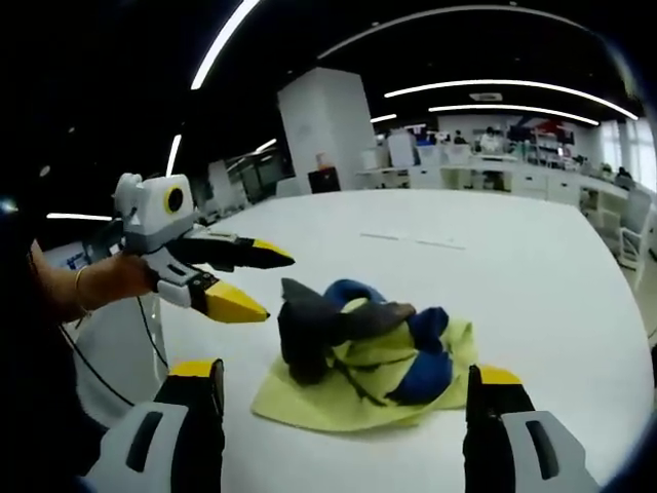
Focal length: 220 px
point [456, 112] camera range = 4.68 metres.
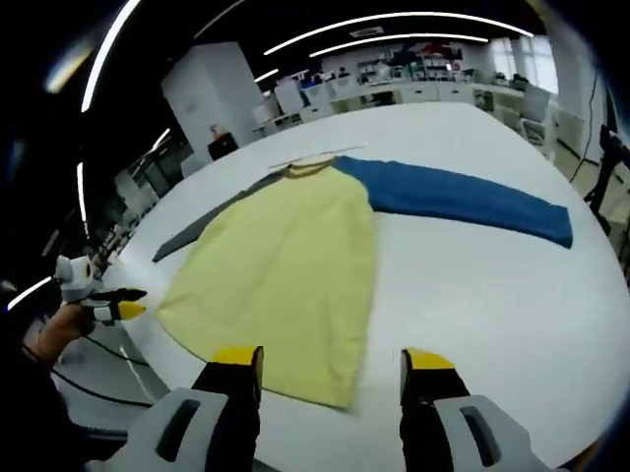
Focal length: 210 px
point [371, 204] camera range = 0.27 metres.
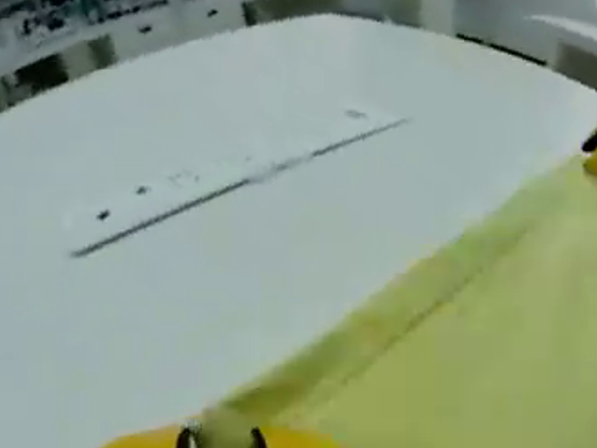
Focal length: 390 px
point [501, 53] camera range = 0.59 metres.
